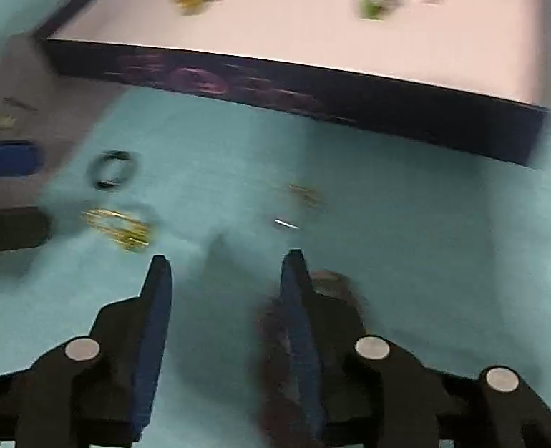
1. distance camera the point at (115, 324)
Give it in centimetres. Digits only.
9.0
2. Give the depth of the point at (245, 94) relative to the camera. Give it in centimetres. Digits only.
19.3
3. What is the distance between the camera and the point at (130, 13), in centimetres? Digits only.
27.5
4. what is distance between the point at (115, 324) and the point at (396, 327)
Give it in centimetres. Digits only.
8.6
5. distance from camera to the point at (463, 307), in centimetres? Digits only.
13.2
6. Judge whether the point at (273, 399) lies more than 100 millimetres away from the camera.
yes
